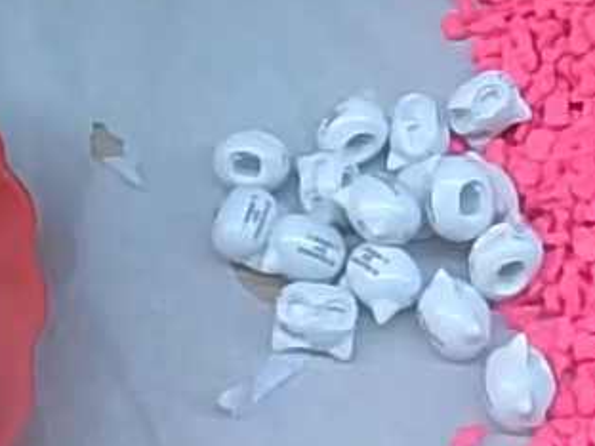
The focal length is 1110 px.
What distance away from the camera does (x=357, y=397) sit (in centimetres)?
34.4

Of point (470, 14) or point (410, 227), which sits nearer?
point (410, 227)

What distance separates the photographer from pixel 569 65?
0.374 m

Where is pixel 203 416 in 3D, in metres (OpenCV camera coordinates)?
(-0.029, 0.059, 0.343)

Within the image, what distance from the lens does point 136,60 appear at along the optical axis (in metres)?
0.417

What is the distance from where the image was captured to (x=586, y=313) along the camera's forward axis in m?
0.337

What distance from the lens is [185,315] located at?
0.361 metres

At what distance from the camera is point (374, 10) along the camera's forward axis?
0.422 meters

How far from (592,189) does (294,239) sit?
0.314 ft

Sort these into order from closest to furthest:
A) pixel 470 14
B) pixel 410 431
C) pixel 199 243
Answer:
pixel 410 431 → pixel 199 243 → pixel 470 14

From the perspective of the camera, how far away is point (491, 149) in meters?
0.377

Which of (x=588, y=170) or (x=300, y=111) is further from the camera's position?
(x=300, y=111)

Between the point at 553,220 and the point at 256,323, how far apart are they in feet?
0.331

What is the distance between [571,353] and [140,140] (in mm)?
164

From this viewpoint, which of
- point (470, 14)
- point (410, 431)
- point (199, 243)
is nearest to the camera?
point (410, 431)

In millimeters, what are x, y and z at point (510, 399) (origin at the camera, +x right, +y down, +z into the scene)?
(62, 51, 321)

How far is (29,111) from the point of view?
1.317 feet

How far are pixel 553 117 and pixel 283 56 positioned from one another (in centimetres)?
10.5

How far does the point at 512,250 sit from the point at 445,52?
100mm

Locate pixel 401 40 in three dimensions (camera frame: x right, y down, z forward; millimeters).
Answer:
(39, -68, 413)

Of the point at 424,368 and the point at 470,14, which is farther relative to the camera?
the point at 470,14

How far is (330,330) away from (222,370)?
0.038 metres

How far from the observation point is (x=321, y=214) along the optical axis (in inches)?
14.28
